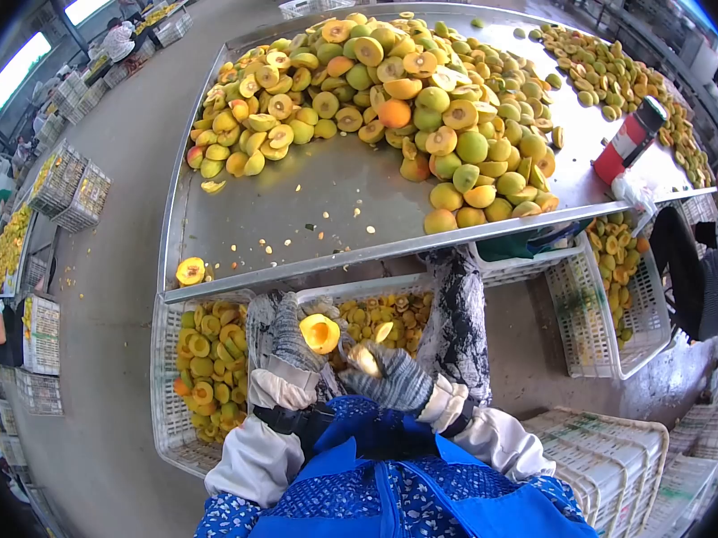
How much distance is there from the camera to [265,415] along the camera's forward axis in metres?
0.295

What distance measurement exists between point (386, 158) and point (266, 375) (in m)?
0.464

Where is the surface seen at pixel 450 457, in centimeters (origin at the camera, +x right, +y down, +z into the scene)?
(10.1, 21.1, 24.3)

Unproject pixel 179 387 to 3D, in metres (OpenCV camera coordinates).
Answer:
(-0.528, 0.349, 0.632)

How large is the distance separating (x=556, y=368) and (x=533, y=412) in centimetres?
17.3

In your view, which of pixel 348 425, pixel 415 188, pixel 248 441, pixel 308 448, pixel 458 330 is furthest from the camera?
pixel 415 188

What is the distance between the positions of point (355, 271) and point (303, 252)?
0.398 metres

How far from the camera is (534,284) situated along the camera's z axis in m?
0.802

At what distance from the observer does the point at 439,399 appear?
0.292 meters

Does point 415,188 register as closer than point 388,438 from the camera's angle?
No

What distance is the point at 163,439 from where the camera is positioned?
1.747 feet

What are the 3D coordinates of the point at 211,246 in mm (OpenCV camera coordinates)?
(-306, -46, 514)

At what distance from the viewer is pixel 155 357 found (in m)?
0.590

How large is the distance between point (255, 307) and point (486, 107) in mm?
587

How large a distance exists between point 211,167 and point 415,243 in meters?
0.502

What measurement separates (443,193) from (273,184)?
1.123 feet

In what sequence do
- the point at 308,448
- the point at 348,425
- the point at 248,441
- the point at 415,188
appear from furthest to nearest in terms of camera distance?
the point at 415,188
the point at 348,425
the point at 308,448
the point at 248,441

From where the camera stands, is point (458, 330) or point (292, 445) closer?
point (292, 445)

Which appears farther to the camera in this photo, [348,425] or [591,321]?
[591,321]

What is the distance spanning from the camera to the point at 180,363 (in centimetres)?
66.1

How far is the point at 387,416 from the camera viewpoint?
1.276 ft

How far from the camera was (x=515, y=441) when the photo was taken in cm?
26.1

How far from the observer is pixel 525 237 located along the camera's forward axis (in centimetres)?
53.6
